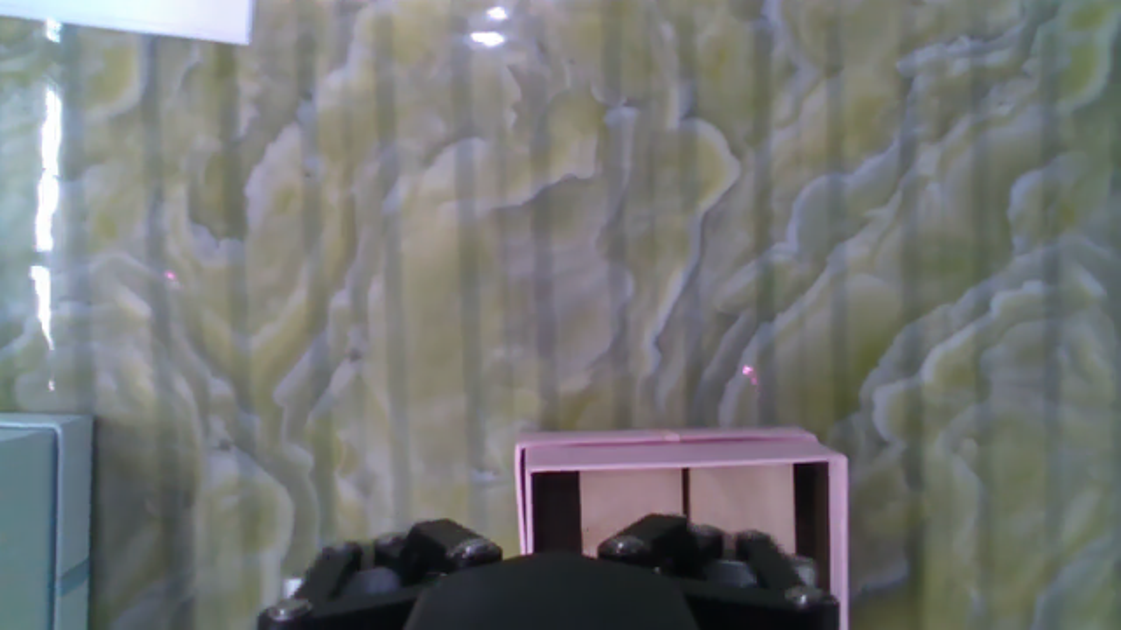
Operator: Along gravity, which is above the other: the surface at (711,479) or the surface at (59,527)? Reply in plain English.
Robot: The one that's higher is the surface at (711,479).
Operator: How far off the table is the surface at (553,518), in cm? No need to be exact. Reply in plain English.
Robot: Measured up from the table, the surface at (553,518) is at 6 cm.
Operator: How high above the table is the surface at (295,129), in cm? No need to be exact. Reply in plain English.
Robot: The surface at (295,129) is 0 cm above the table.
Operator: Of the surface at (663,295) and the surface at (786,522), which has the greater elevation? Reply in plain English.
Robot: Of the surface at (663,295) and the surface at (786,522), the surface at (786,522) is higher.
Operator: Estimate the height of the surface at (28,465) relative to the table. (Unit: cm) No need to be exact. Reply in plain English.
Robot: Relative to the table, the height of the surface at (28,465) is 5 cm.
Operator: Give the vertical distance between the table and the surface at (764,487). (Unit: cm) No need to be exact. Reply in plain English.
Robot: Measured up from the table, the surface at (764,487) is at 6 cm.
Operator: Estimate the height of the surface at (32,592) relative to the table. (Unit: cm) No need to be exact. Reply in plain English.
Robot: The surface at (32,592) is 5 cm above the table.
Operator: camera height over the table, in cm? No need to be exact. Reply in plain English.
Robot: The lens's height over the table is 41 cm.
